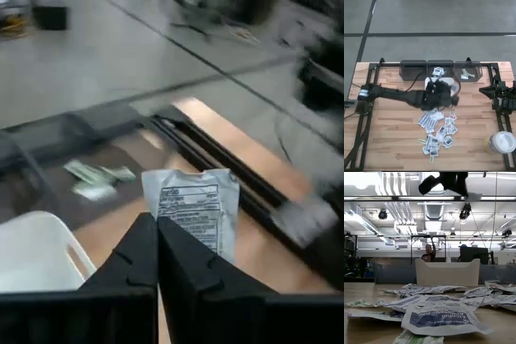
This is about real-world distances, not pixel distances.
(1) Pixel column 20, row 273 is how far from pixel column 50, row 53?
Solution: Roughly 2.61 m in a straight line.
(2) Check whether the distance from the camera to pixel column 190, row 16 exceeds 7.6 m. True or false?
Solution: false
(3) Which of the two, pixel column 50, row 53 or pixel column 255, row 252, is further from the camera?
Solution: That's pixel column 50, row 53.
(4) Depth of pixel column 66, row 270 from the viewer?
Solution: Around 0.32 m.
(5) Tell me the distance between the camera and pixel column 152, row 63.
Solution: It's about 2.86 m away.
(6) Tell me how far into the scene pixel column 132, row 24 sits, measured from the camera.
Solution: Estimated at 3.46 m.
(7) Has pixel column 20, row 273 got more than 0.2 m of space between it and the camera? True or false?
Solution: true
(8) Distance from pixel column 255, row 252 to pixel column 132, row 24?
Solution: 3.53 m or so.
